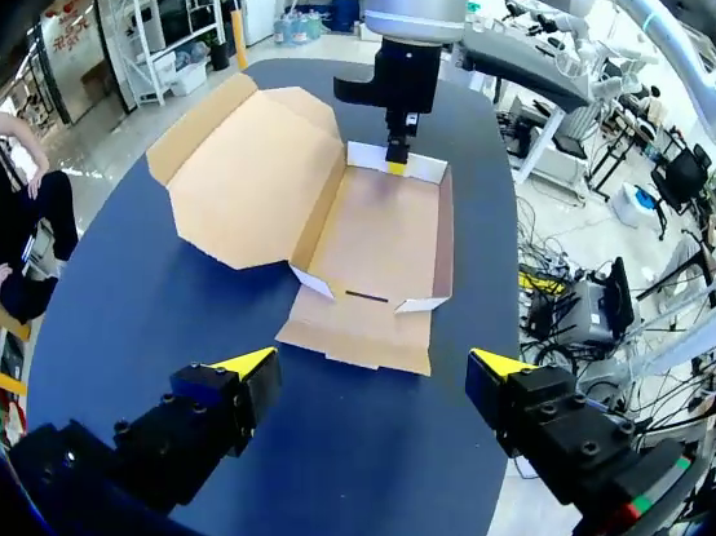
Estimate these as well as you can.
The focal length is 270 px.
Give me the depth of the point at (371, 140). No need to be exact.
403 millimetres

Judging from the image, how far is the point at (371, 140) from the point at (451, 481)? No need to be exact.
467 millimetres

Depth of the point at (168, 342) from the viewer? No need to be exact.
238 millimetres

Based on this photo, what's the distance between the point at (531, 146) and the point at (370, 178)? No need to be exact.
1668 millimetres

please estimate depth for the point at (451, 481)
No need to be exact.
191 millimetres

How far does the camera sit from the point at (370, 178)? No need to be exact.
357 millimetres

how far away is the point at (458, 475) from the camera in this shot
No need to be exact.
193 millimetres

